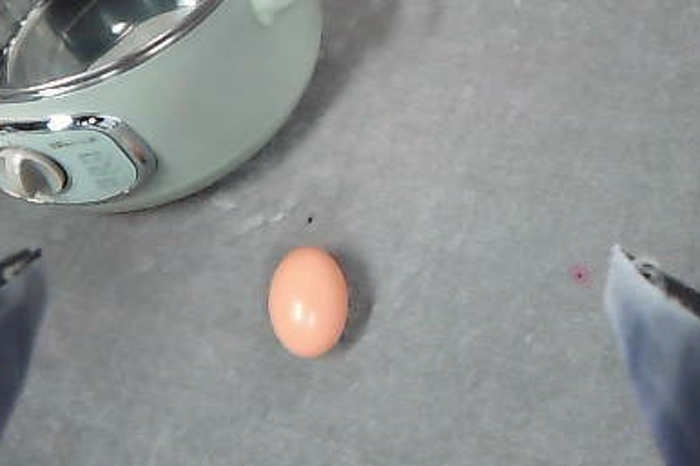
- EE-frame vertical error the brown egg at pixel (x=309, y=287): Down 16.5 centimeters
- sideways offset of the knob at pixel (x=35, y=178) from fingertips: Left 16.8 centimeters
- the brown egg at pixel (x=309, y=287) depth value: 42.4 centimeters
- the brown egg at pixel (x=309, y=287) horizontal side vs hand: Left
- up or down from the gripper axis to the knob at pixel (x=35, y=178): Down
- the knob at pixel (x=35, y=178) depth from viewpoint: 44.5 centimeters
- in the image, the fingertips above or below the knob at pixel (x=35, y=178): Below
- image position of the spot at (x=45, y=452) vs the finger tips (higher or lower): Lower
